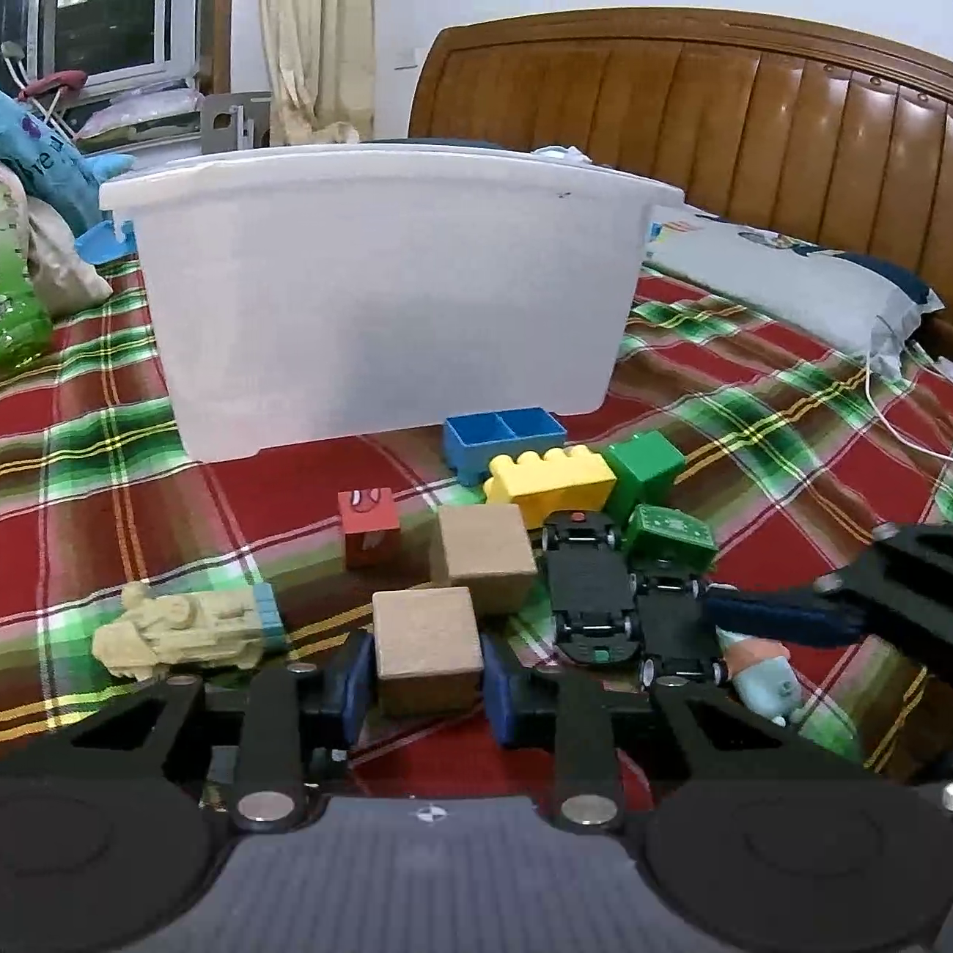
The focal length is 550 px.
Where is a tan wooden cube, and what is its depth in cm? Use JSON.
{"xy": [427, 649], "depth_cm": 13.3}
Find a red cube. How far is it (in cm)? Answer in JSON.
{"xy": [369, 517], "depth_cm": 19.0}
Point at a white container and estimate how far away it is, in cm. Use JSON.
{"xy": [383, 294], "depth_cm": 21.7}
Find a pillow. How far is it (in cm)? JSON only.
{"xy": [793, 286], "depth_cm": 49.0}
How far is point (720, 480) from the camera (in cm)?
24.7
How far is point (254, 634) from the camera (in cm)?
15.5
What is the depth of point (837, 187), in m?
0.581
